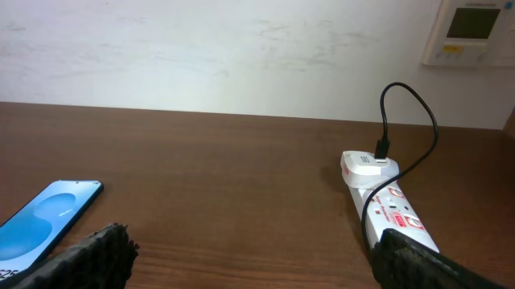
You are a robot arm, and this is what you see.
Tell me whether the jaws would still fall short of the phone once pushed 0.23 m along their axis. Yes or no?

No

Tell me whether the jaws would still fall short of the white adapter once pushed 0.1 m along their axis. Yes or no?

Yes

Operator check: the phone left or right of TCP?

left

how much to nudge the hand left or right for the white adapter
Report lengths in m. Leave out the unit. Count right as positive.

0.147

